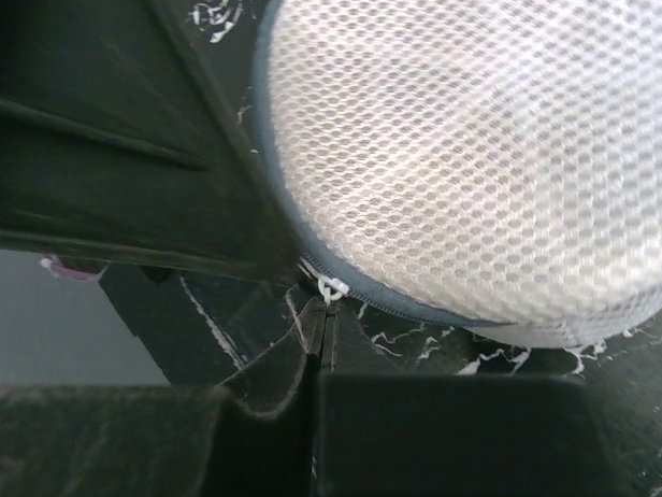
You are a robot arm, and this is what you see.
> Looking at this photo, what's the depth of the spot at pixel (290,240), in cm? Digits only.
11.6
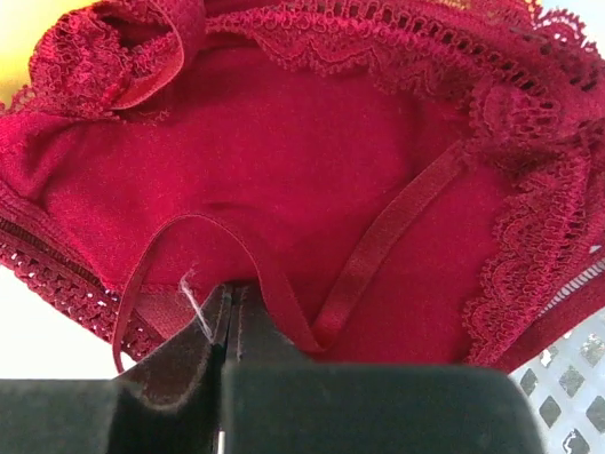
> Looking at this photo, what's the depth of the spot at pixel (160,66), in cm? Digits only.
12.0
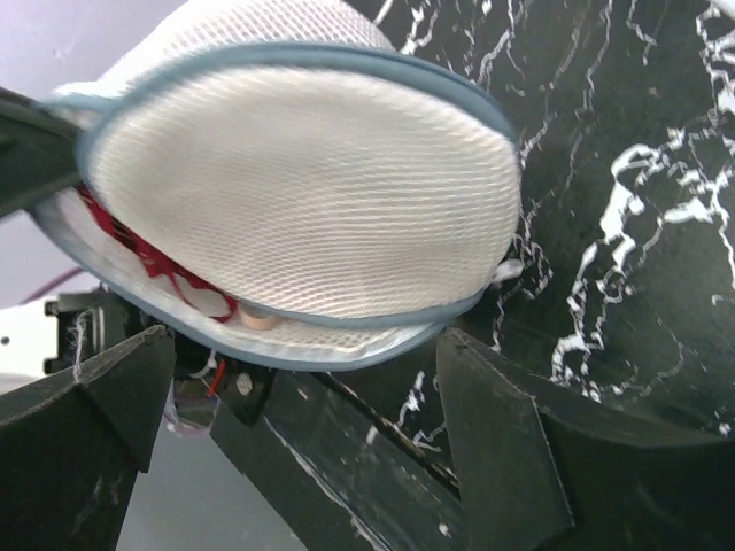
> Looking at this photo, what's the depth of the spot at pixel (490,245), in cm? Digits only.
19.0
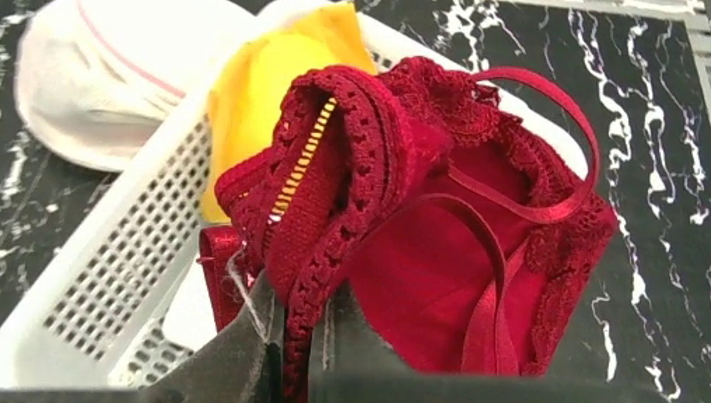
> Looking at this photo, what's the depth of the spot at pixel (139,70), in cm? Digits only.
40.0
